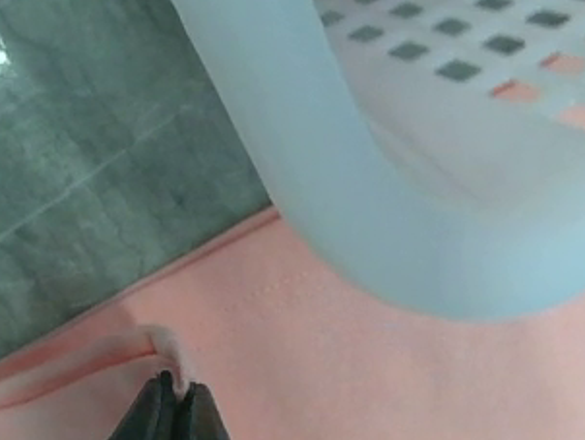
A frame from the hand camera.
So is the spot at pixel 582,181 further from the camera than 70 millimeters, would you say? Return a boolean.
True
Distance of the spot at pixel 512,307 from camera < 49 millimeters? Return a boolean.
False
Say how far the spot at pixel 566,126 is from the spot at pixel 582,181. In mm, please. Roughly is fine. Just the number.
13
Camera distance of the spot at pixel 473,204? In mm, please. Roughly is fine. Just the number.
102
